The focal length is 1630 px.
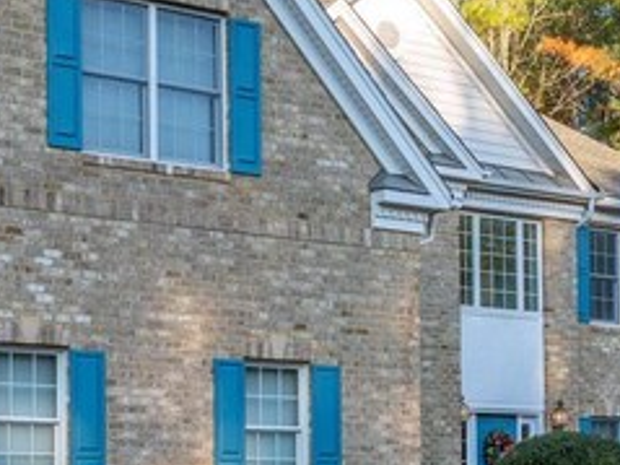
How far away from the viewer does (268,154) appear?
16.6 m

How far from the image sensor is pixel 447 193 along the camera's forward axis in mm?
17949

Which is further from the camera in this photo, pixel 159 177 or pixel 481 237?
pixel 481 237

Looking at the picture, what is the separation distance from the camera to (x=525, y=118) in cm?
2319

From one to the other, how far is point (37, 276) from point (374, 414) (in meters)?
4.16

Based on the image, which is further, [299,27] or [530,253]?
[530,253]

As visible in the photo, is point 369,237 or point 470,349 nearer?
point 369,237

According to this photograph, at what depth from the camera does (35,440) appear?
1463 cm

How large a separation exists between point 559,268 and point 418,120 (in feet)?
11.6

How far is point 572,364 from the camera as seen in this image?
75.5ft

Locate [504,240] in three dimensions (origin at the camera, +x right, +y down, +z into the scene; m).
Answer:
(2.65, 0.11, 22.56)

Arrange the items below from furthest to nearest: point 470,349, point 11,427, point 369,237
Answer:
point 470,349 > point 369,237 > point 11,427

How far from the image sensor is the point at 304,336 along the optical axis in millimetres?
16607

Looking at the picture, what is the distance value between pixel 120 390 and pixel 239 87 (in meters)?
3.36

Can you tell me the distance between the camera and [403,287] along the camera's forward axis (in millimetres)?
17550

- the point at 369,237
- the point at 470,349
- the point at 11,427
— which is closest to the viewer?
the point at 11,427

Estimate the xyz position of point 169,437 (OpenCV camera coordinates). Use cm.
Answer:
(-133, 194, 1539)

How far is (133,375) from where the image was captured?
15.2 meters

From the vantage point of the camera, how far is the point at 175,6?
16.2m

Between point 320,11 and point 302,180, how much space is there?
5.70 feet

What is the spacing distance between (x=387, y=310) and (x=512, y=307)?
5507 mm

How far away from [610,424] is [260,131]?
9.42m

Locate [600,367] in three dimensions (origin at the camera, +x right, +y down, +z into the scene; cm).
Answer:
(412, 192, 2342)
